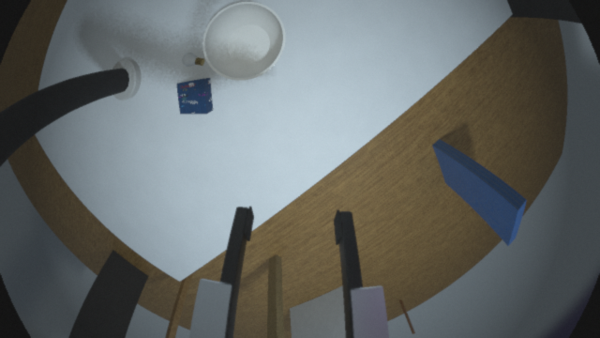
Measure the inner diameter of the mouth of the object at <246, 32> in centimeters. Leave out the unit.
11.9
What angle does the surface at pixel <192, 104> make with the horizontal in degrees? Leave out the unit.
25
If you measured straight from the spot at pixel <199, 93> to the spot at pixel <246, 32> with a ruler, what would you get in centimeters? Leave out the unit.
13.3
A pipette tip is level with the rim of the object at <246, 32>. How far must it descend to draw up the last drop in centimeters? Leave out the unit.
5.2
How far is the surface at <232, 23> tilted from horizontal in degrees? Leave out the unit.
55
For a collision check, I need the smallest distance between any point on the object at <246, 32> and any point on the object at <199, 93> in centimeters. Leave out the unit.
3.1
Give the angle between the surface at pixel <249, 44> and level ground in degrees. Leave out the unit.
0
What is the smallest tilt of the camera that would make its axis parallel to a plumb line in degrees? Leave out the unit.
28
